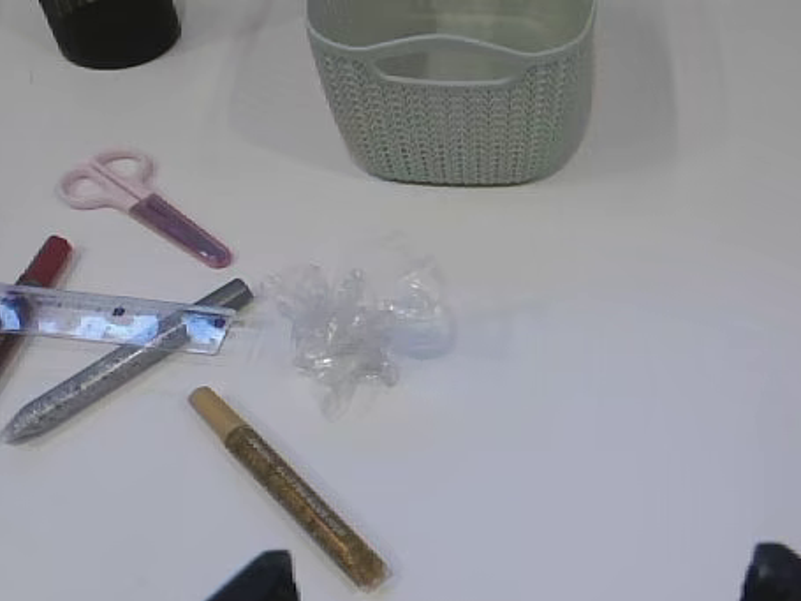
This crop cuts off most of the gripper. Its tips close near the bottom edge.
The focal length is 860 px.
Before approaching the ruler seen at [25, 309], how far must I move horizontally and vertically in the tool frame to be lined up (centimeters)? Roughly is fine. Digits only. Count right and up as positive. [-24, -7]
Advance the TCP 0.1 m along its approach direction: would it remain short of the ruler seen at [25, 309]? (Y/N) Y
